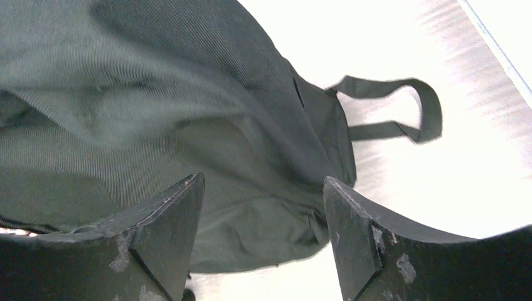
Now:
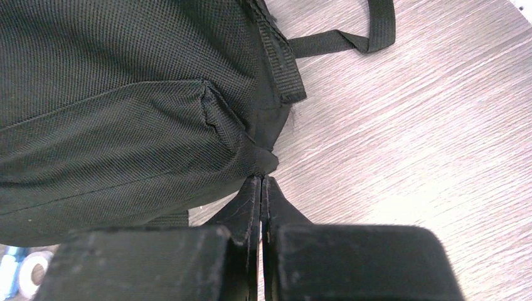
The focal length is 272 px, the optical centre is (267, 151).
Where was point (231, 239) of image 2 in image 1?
on the gripper
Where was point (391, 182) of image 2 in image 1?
hidden
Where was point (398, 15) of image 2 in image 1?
[449, 113]
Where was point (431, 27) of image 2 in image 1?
[476, 128]
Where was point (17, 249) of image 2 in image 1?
hidden
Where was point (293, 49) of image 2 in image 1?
[358, 130]
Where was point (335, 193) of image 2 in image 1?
hidden
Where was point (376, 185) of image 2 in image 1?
hidden
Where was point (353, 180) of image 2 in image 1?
hidden
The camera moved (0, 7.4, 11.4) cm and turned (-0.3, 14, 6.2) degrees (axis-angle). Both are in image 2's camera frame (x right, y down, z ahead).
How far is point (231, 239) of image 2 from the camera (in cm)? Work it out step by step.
Match in image 1: it moves with the camera, so can't triangulate
Depth by eye ~ 4.1 cm
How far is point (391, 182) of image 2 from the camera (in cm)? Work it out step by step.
Match in image 1: hidden, so can't triangulate
Depth by eye ~ 25.8 cm
